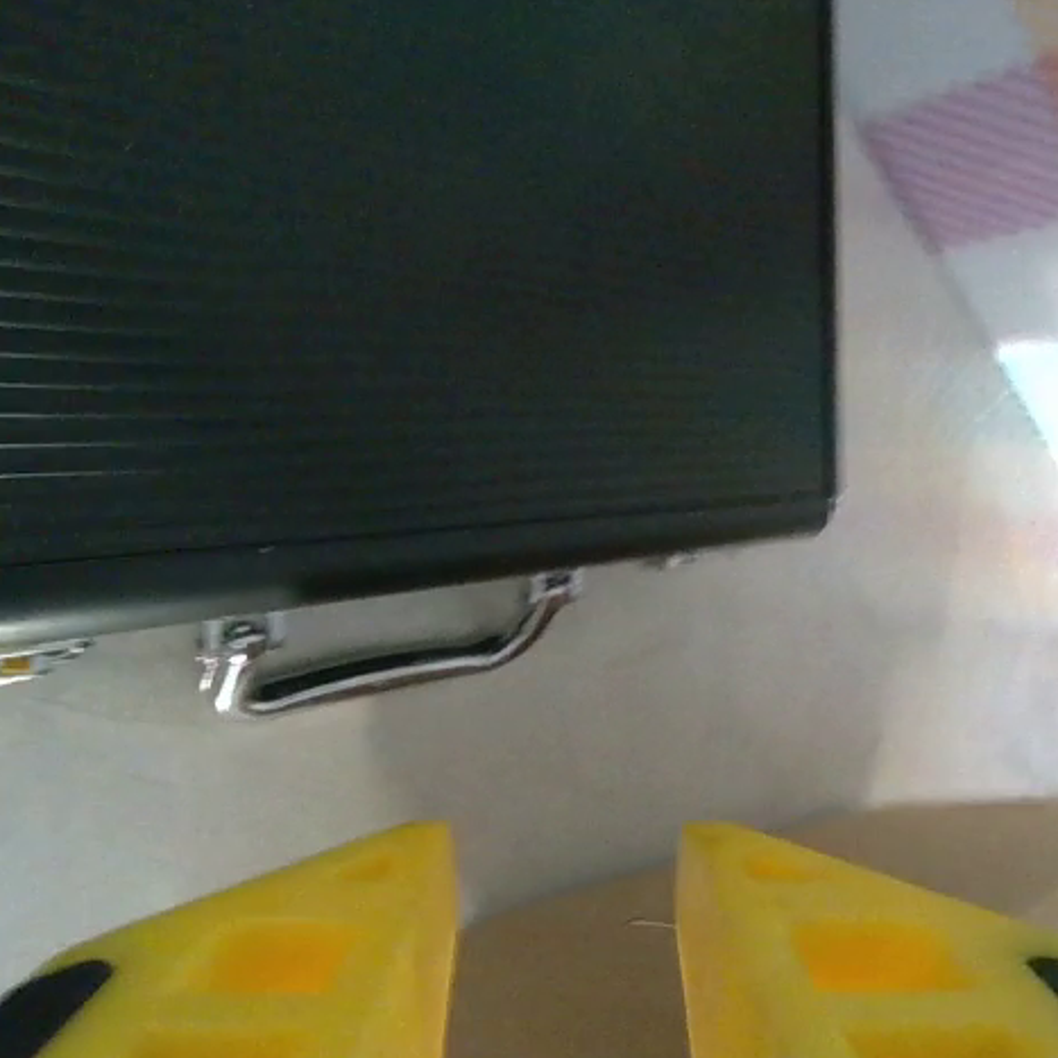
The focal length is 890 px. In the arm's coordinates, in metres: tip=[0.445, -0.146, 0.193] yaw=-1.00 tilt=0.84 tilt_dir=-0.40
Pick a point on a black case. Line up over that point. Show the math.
Black case: at (302, 259)
Where the gripper would land: (98, 674)
Gap right in the image ≈ 0.020 m
Gap up in the image ≈ 0.088 m
Image right, in the arm's axes = (cos(yaw), sin(yaw)) = (cos(-1.00), sin(-1.00)) = (0.540, -0.841)
Image up, in the arm's axes = (-sin(yaw), cos(yaw)) = (0.841, 0.540)
Move = gap right × image right + gap up × image up = 0.020 × (0.540, -0.841) + 0.088 × (0.841, 0.540) = (0.085, 0.031) m
New position = tip + move = (0.445, -0.146) + (0.085, 0.031) = (0.530, -0.115) m
Distance to move = √(0.085² + 0.031²) = 0.090 m
Lined up before moving (within 0.02 m)? 0.090 ≥ 0.02, so no
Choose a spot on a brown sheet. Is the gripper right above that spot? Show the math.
Brown sheet: at (569, 984)
Where the gripper would land: (98, 674)
Gap right in the image ≈ 0.098 m
Gap up in the image ≈ -0.089 m
Image right, in the arm's axes = (cos(yaw), sin(yaw)) = (cos(-1.00), sin(-1.00)) = (0.540, -0.841)
Image up, in the arm's axes = (-sin(yaw), cos(yaw)) = (0.841, 0.540)
Move = gap right × image right + gap up × image up = 0.098 × (0.540, -0.841) + (-0.089) × (0.841, 0.540) = (-0.022, -0.130) m
New position = tip + move = (0.445, -0.146) + (-0.022, -0.130) = (0.423, -0.276) m
Distance to move = √((-0.022)² + (-0.130)²) = 0.132 m
Lined up (within 0.02 m)? 0.132 ≥ 0.02, so no
